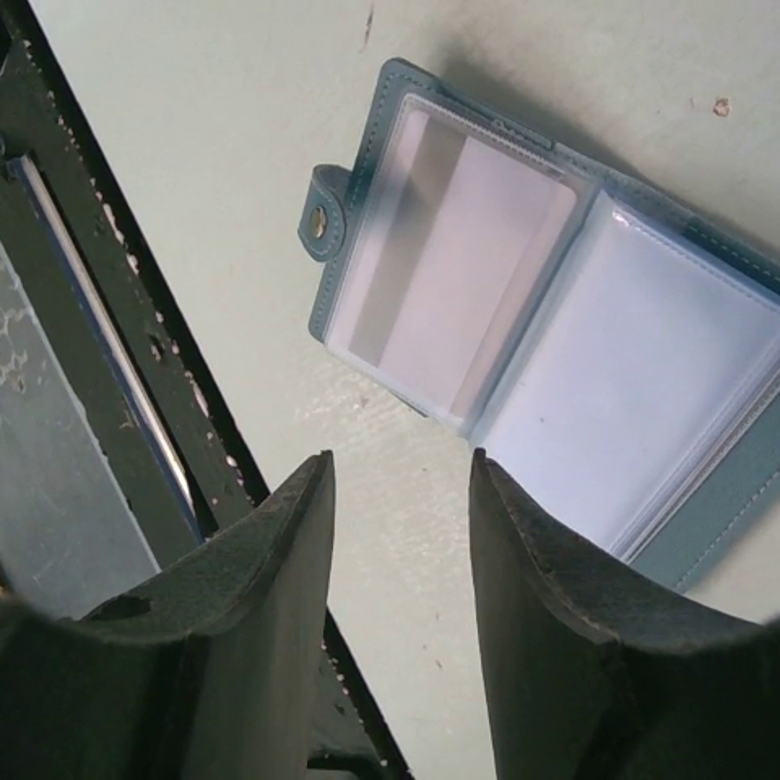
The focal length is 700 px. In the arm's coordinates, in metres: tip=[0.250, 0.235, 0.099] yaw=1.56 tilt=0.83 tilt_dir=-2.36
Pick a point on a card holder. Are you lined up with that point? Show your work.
Card holder: pixel (615, 348)
Where the gripper would land if it went straight down: (559, 377)
Offset right in the picture ~ 0.016 m
Offset up in the picture ~ 0.012 m
Picture right, in the arm's axes = (cos(yaw), sin(yaw)) = (cos(1.56), sin(1.56)) = (0.011, 1.000)
Picture up, in the arm's axes = (-sin(yaw), cos(yaw)) = (-1.000, 0.011)
Move = offset right * picture right + offset up * picture up = 0.016 * (0.011, 1.000) + 0.012 * (-1.000, 0.011) = (-0.012, 0.016) m
New position = tip + move = (0.250, 0.235) + (-0.012, 0.016) = (0.238, 0.251) m
Length of the move = sqrt((-0.012)**2 + 0.016**2) = 0.02000 m
Lined up (within 0.02 m)? 0.02000 >= 0.02, so no
